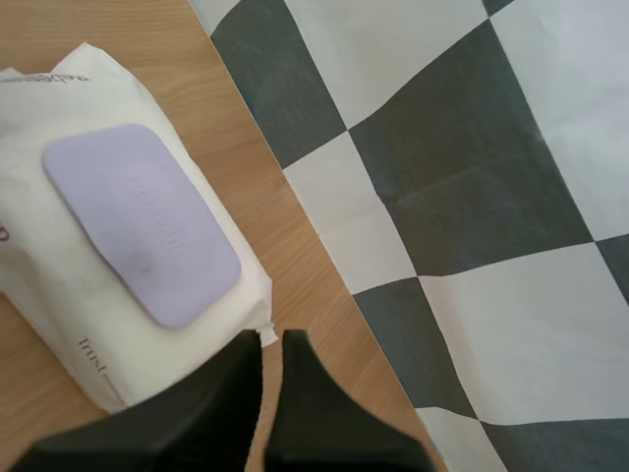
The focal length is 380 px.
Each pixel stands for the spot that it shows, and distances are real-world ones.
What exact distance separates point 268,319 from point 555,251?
0.684 ft

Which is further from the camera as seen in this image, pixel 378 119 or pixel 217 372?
pixel 378 119

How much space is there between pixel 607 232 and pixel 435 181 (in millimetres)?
120

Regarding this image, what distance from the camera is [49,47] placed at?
0.268m

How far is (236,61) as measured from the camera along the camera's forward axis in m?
0.385

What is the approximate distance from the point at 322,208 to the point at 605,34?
10.20 inches

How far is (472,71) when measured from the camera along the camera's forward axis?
0.251 meters

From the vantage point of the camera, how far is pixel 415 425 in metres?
0.436

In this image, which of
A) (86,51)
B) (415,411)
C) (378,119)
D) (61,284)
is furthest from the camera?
(415,411)

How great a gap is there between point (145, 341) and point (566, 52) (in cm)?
28.3

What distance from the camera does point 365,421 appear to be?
0.063 meters

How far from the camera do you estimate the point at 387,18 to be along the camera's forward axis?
289 mm

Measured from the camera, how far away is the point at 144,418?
0.203ft

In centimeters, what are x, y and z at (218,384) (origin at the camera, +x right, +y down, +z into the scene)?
(-2.0, 3.0, 7.8)

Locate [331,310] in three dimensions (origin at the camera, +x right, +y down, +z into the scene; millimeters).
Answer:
(15, 73, 396)

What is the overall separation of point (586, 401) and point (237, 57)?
1.454ft

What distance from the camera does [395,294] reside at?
0.396 m

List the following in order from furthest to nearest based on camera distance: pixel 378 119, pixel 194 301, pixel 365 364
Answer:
pixel 365 364, pixel 378 119, pixel 194 301

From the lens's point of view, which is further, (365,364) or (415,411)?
(415,411)

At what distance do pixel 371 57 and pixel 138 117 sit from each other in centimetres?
19.2

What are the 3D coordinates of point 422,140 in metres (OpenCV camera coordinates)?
(0.084, -0.080, 0.303)

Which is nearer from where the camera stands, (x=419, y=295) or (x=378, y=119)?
(x=378, y=119)

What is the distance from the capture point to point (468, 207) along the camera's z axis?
0.970 ft
